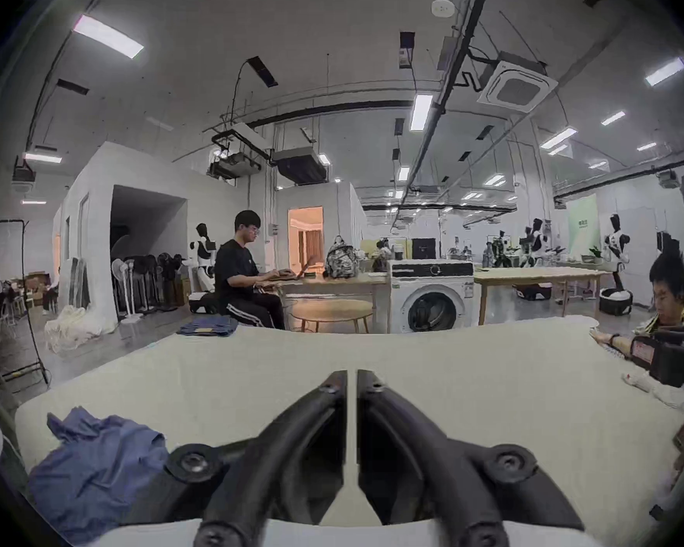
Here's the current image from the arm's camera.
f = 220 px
The point at <185, 338> has a depth from the camera of 0.79 m.
As the crow flies, the point at <290, 130> to the point at <531, 172> is 7.63 m.
The point at <380, 219> lies at roughly 8.45 m from the camera.
The point at <205, 118> is at a depth of 4.49 m.
The depth of the point at <531, 172> is 4.44 m.
Of the point at <342, 281> and the point at <459, 341>, the one with the larger depth is the point at <342, 281>.
The estimated depth of the point at <290, 130> from the camera is 6.14 m.
